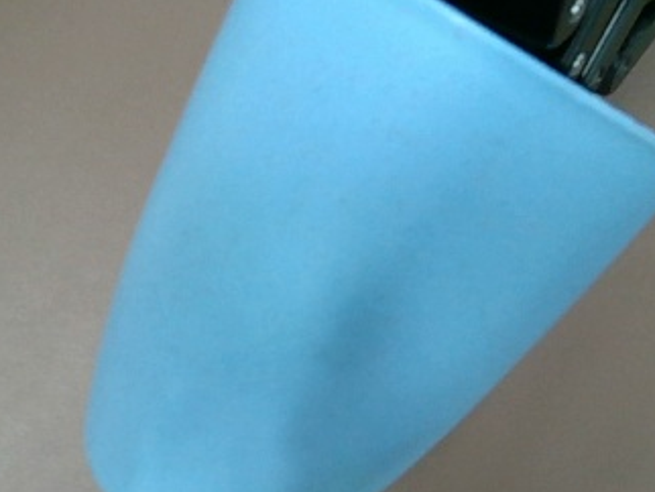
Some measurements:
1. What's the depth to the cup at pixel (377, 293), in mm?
Estimated at 204 mm.
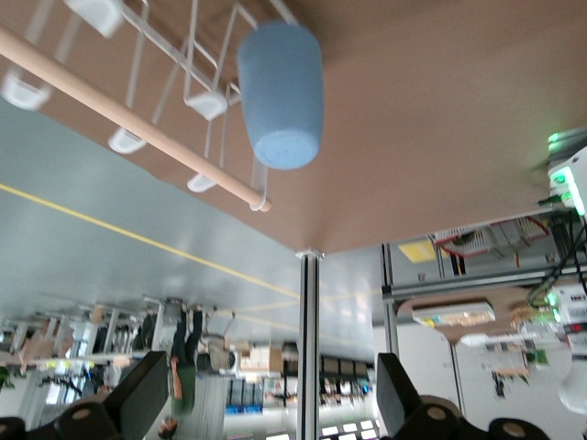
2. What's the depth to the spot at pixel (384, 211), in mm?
Estimated at 720 mm.
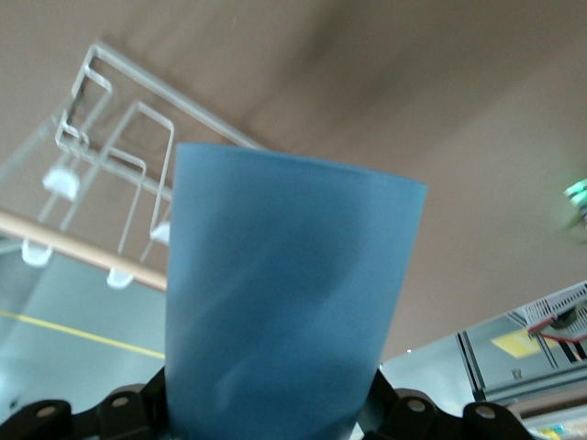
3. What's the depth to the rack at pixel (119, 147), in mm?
Estimated at 399 mm.
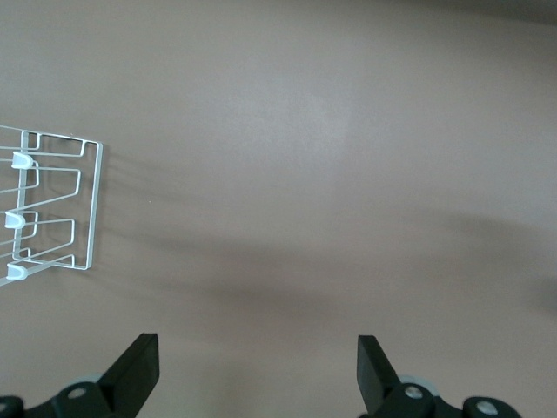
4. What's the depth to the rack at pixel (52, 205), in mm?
Estimated at 590 mm.
